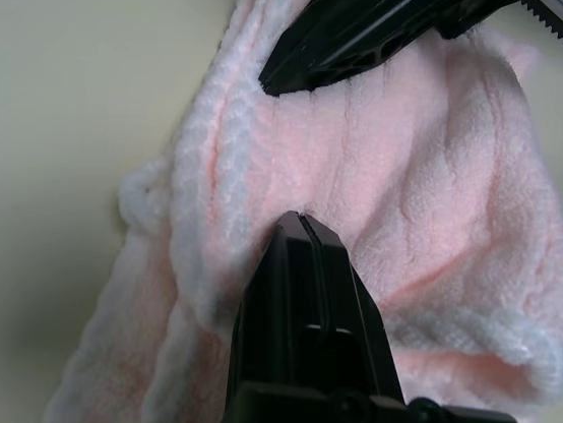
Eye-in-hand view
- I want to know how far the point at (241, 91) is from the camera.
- roughly 14.9 centimeters
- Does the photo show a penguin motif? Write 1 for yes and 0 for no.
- 0
